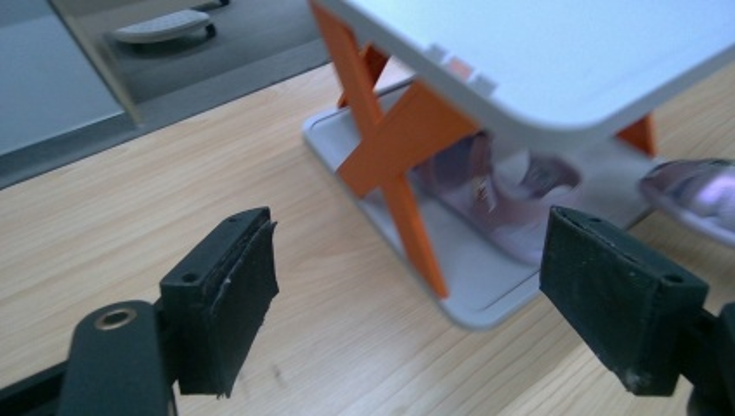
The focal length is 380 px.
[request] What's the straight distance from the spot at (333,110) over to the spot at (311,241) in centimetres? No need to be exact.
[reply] 16 centimetres
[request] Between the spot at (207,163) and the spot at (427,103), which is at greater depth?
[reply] the spot at (207,163)
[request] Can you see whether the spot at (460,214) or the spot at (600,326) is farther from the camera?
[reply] the spot at (460,214)
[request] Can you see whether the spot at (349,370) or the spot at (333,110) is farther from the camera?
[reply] the spot at (333,110)
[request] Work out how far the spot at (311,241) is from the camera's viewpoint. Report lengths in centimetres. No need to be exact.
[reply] 30 centimetres
